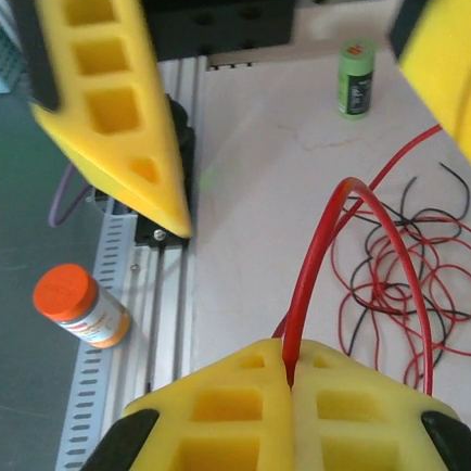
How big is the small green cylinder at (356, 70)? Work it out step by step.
Physical size ≈ 11.1 cm
Opposite edges: (353, 119), (358, 40)
Apparent size = sqrt((358 - 353)^2 + (119 - 40)^2) = 79 px
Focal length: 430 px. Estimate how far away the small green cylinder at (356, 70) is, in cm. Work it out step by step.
Distance = focal length * physical size / apparent size = 430 * 11.1 / 79 = 60.4 cm
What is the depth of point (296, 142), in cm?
62.3
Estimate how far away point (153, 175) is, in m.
0.10
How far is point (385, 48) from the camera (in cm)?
73.0
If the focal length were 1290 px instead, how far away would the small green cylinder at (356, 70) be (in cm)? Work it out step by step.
Distance = focal length * physical size / apparent size = 1290 * 11.1 / 79 = 181.3 cm
